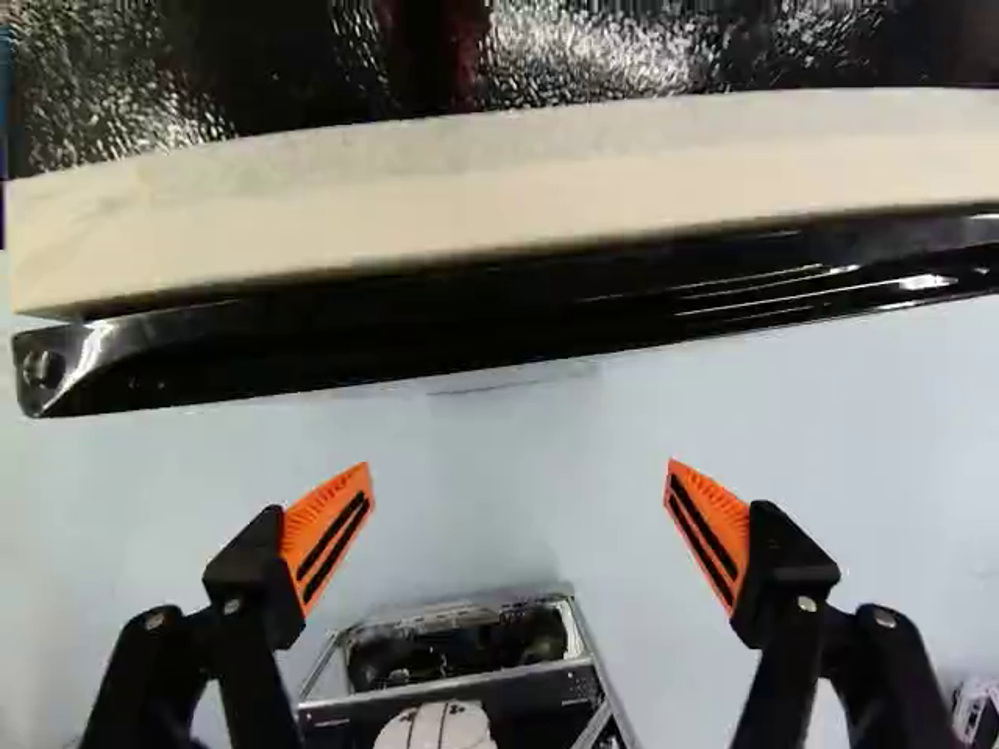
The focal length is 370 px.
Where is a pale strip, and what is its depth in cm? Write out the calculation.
Pixel: (517, 183)
Endpoints: (496, 113), (512, 252)
Apparent span = √((512 - 496)² + (252 - 113)²) = 140 px
Physical span ≈ 5.4 cm
Depth = focal length · physical span / apparent span = 370 · 5.4 / 140 = 14.3 cm
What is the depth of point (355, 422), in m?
0.894
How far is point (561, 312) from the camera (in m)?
0.155
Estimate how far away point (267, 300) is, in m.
0.140
